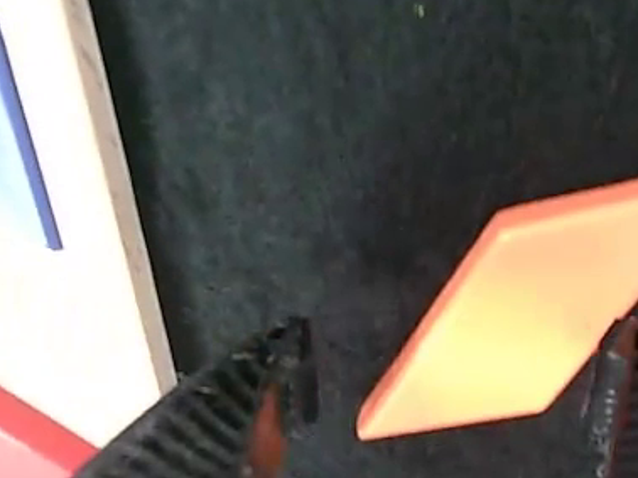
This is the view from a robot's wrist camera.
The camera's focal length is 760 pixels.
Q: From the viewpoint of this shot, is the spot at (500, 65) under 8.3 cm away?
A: no
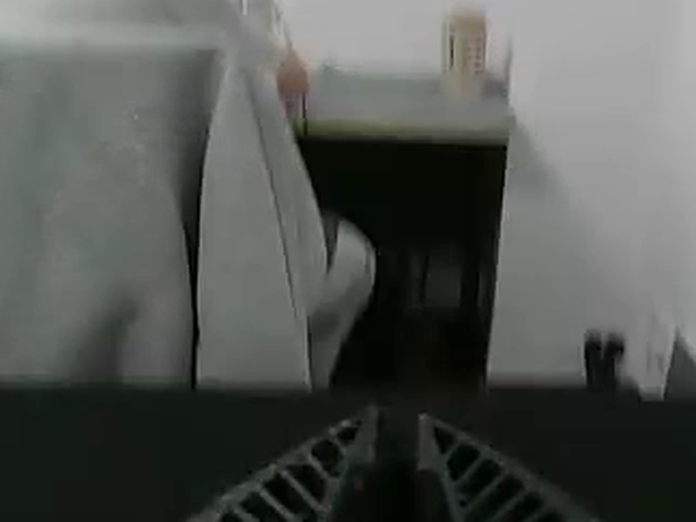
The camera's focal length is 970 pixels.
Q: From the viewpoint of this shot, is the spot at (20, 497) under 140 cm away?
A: yes
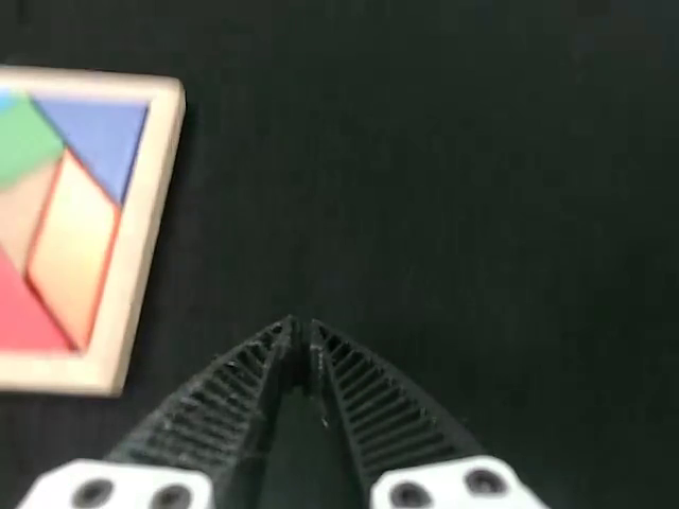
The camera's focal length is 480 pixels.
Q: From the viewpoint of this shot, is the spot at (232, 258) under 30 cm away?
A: yes
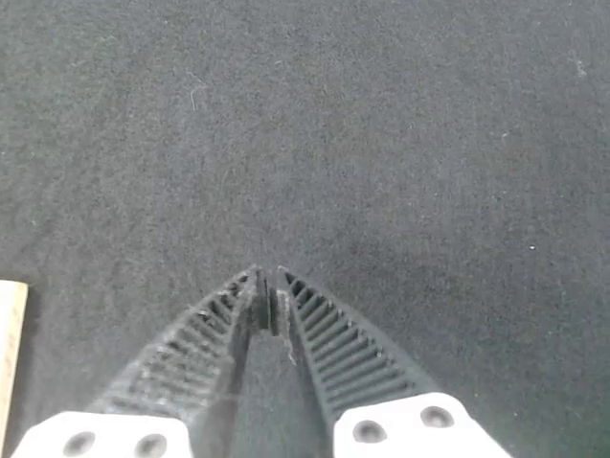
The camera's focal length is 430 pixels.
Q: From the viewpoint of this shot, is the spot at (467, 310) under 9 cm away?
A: no
